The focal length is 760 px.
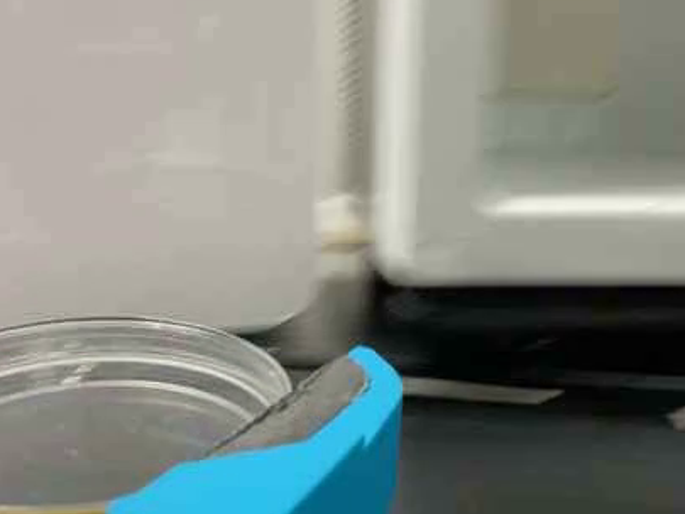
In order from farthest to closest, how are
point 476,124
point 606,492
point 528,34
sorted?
point 528,34
point 476,124
point 606,492

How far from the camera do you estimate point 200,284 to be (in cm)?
35.6

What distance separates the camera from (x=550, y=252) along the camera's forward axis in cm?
33.6

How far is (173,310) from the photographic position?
0.359 meters

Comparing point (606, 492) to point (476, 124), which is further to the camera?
point (476, 124)

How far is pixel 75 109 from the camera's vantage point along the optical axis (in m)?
0.336

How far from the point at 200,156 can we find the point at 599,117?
38.9 cm

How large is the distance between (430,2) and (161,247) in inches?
6.22

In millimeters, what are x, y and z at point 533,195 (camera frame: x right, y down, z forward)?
(87, -28, 353)

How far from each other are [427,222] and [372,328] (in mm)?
73

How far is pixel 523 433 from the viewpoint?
294 millimetres

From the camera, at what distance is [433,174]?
327 millimetres

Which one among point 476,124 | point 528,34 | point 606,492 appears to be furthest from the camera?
point 528,34

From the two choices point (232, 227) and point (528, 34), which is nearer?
point (232, 227)

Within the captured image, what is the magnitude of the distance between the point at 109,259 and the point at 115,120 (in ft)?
0.208

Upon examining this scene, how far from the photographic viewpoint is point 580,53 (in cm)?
60.9

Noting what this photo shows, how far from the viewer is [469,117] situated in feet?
1.057

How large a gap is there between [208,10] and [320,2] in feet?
0.154

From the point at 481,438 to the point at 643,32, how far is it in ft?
1.380

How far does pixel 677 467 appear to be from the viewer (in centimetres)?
27.1

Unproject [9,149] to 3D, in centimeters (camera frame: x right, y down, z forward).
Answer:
(-14.9, -4.8, 34.1)

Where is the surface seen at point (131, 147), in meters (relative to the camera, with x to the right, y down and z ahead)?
(-0.094, -0.048, 0.339)
